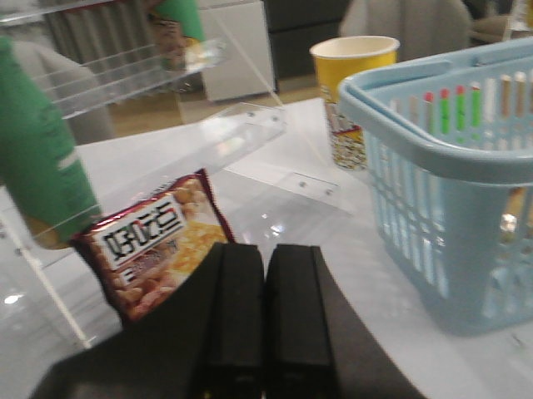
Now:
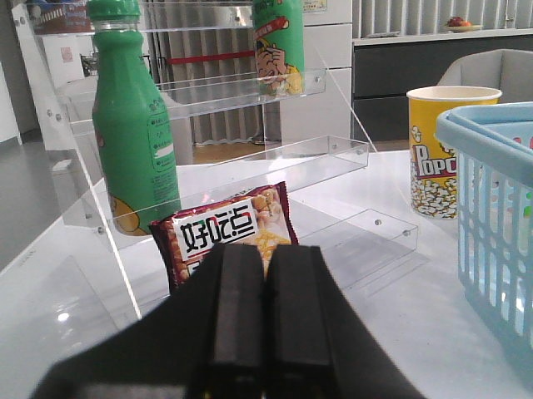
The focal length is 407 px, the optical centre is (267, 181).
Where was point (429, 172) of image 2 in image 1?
[342, 128]
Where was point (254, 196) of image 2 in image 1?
[175, 191]
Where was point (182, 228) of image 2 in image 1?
[105, 238]
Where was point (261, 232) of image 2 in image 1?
[189, 224]
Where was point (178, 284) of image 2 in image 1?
[113, 292]
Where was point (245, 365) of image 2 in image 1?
on the gripper
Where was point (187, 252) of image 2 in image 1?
[115, 261]
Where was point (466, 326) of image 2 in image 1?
[386, 276]
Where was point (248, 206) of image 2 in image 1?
[171, 202]
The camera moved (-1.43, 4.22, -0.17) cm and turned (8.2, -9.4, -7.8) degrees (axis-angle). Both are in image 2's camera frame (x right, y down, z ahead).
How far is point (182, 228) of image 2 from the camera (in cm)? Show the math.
In image 1: (105, 238)
Lens distortion: small
With the camera's turn undone = (105, 238) rotated by (-8.2, 9.4, 7.8) degrees = (165, 277)
Shift in y = 277 - 228 = 49 px
Pixels from centre = 277 - 181 = 96 px
Depth = (focal length * move down - pixels from centre * move ahead) / shift = (407 * 4.22 - 96 * (-0.17)) / 49 = (1717.54 - (-16.32)) / 49 = 1733.86 / 49 = 35.4 cm
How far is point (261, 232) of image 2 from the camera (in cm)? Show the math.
In image 1: (189, 224)
Lens distortion: small
With the camera's turn undone = (189, 224) rotated by (-8.2, 9.4, 7.8) degrees = (246, 276)
Shift in y = 276 - 232 = 44 px
Pixels from centre = 276 - 181 = 95 px
Depth = (focal length * move down - pixels from centre * move ahead) / shift = (407 * 4.22 - 95 * (-0.17)) / 44 = (1717.54 - (-16.15)) / 44 = 1733.69 / 44 = 39.4 cm
